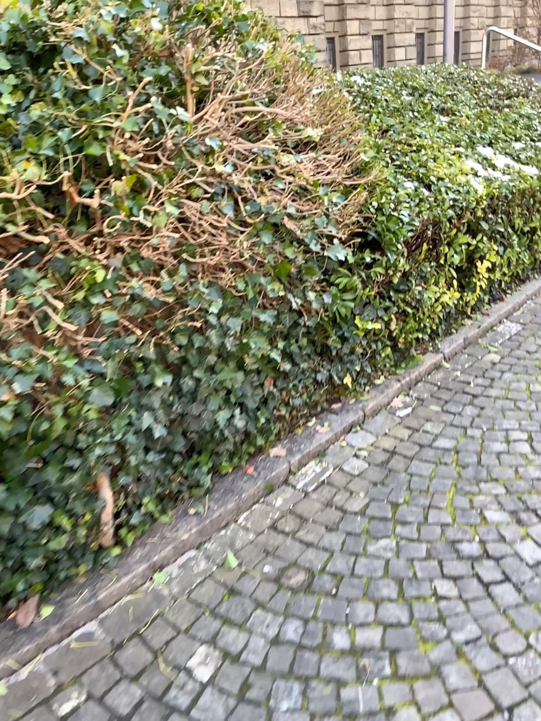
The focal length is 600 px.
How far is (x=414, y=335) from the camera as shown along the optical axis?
3.42 metres

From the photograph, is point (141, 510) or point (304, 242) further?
point (304, 242)

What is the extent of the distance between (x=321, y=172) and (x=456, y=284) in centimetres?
141

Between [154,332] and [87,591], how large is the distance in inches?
35.9

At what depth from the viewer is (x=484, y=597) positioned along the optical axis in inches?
75.1

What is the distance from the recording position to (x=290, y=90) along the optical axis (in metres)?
2.71

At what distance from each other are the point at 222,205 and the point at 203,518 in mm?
1224

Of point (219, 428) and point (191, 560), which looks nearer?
point (191, 560)

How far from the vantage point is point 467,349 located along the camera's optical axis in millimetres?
3588

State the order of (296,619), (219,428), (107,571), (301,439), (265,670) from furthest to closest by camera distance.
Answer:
(301,439) > (219,428) > (107,571) > (296,619) > (265,670)

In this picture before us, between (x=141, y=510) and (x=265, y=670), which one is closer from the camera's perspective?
(x=265, y=670)

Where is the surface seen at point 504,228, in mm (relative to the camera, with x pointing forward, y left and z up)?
(4016, -1582, 838)

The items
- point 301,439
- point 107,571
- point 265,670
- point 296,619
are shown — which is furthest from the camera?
point 301,439

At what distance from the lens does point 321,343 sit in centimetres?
281

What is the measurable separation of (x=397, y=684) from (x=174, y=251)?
59.2 inches

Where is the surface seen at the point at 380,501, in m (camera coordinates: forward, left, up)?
(2.41, -0.45, -0.60)

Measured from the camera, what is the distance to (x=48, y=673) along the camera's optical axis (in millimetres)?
1792

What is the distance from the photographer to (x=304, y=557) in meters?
2.16

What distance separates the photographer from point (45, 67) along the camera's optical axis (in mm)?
2189

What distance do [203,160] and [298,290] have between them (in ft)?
2.28

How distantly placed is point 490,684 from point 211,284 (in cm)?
154

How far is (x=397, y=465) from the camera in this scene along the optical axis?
263 cm

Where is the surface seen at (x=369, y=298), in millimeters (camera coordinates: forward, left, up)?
(3051, -511, 277)
